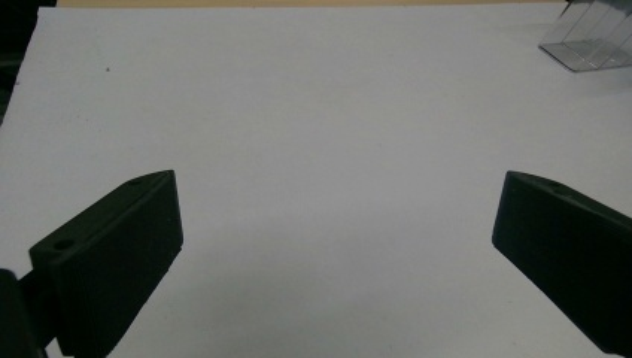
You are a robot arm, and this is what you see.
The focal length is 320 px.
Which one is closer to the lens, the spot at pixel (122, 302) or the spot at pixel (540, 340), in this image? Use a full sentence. Comparing the spot at pixel (122, 302) with the spot at pixel (540, 340), the nearer to the camera is the spot at pixel (122, 302).
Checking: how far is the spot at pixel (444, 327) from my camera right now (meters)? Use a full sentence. The depth of the spot at pixel (444, 327) is 0.171 metres.
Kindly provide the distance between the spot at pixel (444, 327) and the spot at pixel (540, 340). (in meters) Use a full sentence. The vector from the spot at pixel (444, 327) to the spot at pixel (540, 340) has a length of 0.054 metres.
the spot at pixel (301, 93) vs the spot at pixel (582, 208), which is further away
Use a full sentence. For the spot at pixel (301, 93) versus the spot at pixel (582, 208), the deeper object is the spot at pixel (301, 93).
